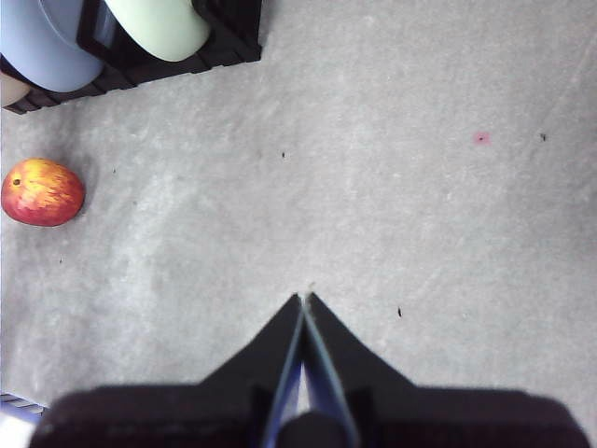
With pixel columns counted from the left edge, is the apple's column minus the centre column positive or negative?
negative
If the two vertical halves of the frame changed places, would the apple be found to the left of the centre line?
no
